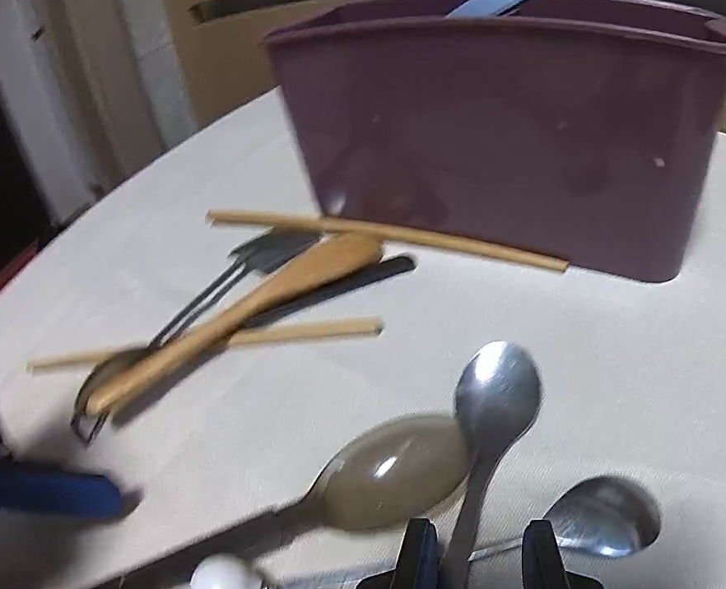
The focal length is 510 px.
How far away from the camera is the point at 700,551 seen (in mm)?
103

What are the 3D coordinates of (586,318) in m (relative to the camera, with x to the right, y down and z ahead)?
(0.084, 0.007, 0.178)

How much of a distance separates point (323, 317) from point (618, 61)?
148mm

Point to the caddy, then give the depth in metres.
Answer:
[507, 135], 0.178 metres

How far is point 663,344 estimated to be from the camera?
161 millimetres

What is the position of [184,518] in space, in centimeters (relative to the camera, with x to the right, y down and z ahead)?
(-6.4, 7.1, 15.4)

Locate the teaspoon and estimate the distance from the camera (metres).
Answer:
[494, 398], 0.157 metres

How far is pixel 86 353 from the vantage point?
241 mm

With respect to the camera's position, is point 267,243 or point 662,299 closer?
point 662,299

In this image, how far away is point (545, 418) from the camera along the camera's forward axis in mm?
150

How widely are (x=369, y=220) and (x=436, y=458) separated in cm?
13.8

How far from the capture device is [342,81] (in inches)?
7.78

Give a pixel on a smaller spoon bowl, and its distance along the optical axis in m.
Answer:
(605, 505), 0.120 m

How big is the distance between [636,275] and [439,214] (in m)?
0.088

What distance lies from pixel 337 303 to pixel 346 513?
0.320 ft

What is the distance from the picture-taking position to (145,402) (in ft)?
0.658

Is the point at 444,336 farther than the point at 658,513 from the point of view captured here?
Yes

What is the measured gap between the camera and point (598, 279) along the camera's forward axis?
0.193m

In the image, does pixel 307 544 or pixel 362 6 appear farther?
pixel 362 6

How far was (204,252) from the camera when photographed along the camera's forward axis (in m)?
0.279
